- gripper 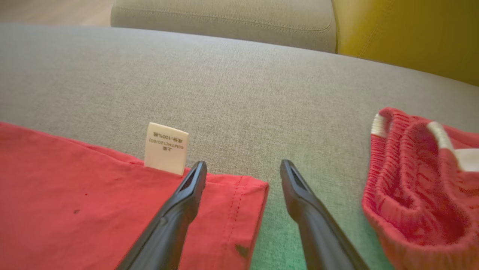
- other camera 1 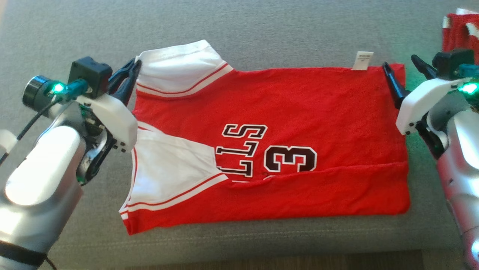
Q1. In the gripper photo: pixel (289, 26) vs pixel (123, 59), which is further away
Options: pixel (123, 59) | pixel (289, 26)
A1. pixel (289, 26)

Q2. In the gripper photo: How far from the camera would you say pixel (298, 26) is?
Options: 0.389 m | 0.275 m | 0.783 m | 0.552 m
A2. 0.389 m

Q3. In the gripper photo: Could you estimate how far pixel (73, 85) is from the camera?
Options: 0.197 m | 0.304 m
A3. 0.197 m

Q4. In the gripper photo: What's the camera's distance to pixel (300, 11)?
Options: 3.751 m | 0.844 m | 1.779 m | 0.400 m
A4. 0.400 m

